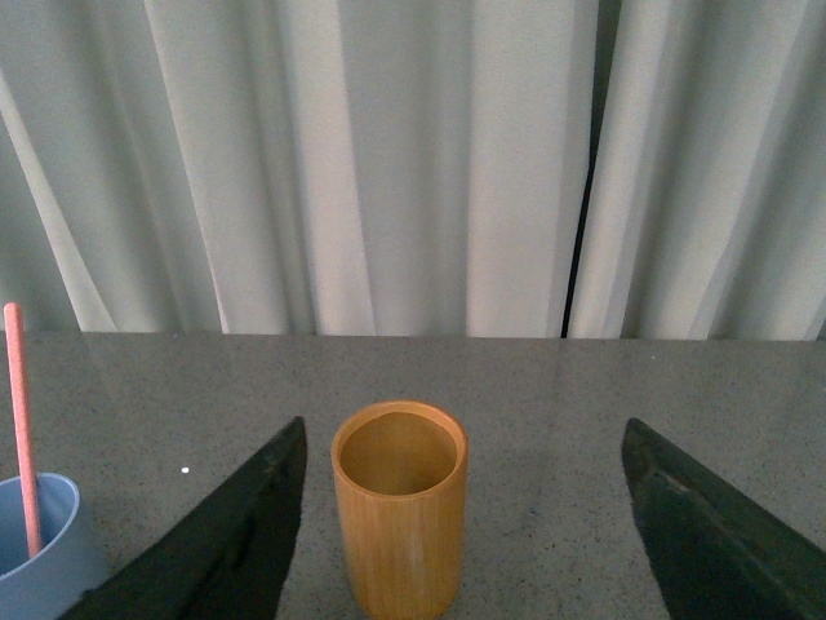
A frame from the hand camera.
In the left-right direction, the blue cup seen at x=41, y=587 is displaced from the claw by 20.6 centimetres left.
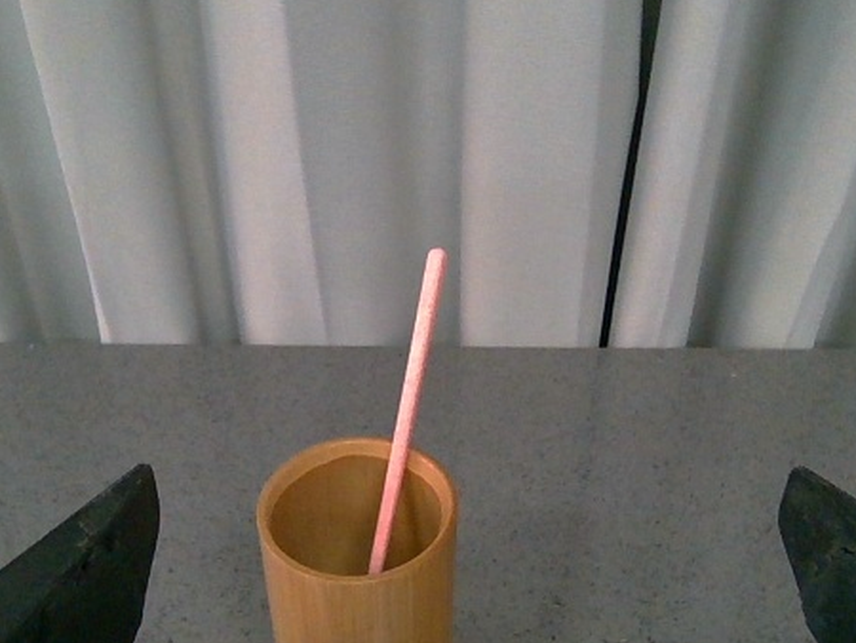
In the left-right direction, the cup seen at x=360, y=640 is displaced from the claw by 2.1 centimetres left.
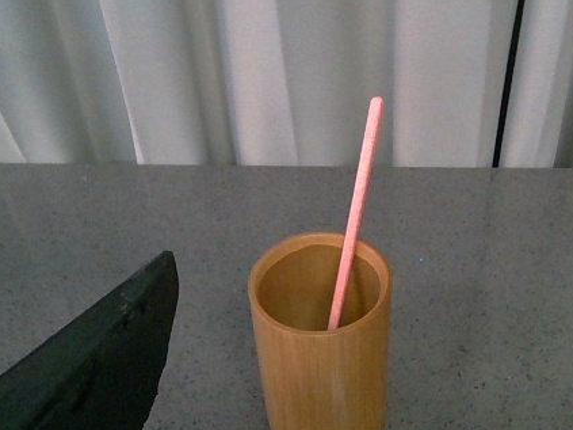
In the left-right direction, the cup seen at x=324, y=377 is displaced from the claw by 1.9 centimetres left.
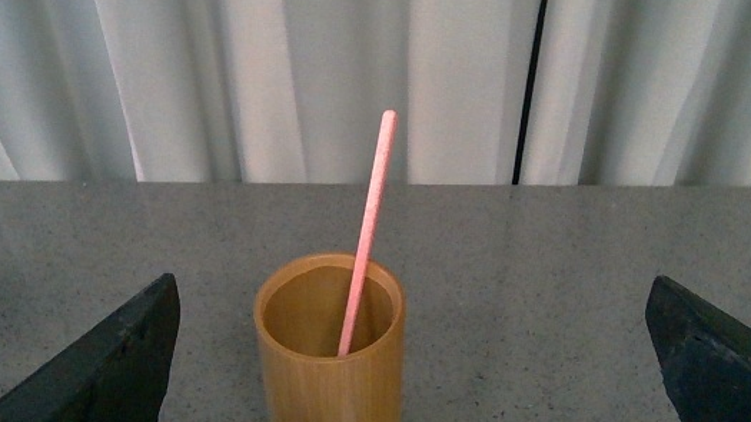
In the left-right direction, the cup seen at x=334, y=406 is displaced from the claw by 1.9 centimetres left.
